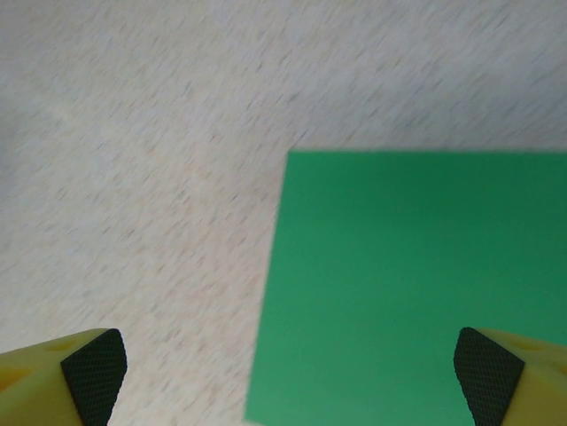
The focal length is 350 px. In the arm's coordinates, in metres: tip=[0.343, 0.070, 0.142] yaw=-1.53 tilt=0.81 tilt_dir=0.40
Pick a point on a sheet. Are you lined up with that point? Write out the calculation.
Sheet: at (416, 284)
Going straight down, the gripper lands at: (365, 329)
Offset right in the picture ≈ 0.033 m
Offset up in the picture ≈ 0.026 m
Picture right, in the arm's axes = (cos(yaw), sin(yaw)) = (cos(-1.53), sin(-1.53)) = (0.041, -0.999)
Picture up, in the arm's axes = (-sin(yaw), cos(yaw)) = (0.999, 0.041)
Move = offset right · picture right + offset up · picture up = 0.033 · (0.041, -0.999) + 0.026 · (0.999, 0.041) = (0.027, -0.032) m
Target = tip + move = (0.343, 0.070) + (0.027, -0.032) = (0.370, 0.038) m
Length of the move = √(0.027² + (-0.032)²) = 0.042 m
Lined up (within 0.02 m)? 0.042 ≥ 0.02, so no
